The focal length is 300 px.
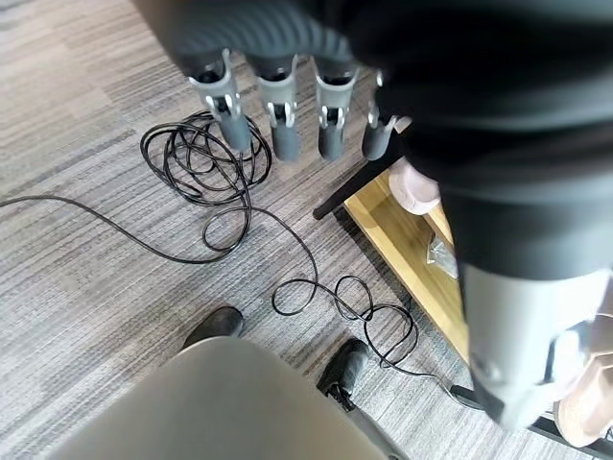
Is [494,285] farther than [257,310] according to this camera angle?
No

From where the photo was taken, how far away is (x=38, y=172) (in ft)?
1.726

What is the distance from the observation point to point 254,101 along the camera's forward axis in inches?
27.40

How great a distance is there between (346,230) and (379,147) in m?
0.543

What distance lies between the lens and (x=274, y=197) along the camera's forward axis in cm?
65.9

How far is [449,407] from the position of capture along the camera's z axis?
687 mm

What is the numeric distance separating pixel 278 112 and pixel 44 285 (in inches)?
21.74

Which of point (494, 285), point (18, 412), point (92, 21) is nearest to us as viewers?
point (494, 285)

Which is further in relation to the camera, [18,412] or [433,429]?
[433,429]

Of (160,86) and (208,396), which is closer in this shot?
(208,396)

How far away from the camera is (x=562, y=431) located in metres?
0.403

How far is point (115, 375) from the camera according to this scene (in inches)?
19.50

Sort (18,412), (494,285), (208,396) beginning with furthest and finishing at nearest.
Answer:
(18,412), (208,396), (494,285)

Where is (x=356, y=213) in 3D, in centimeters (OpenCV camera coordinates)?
(10.0, -3.2, 59.3)

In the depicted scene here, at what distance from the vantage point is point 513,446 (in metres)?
0.728

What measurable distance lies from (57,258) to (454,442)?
0.907 metres

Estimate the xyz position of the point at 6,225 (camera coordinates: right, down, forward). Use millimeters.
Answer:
(-488, -7, 494)

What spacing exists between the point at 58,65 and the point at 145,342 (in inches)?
21.17

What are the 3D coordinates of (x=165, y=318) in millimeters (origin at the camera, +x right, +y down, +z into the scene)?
(-254, 160, 536)

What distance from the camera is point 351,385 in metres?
0.585

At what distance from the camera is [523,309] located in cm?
6.2

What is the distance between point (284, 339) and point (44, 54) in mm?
706

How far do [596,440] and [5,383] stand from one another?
0.900 m
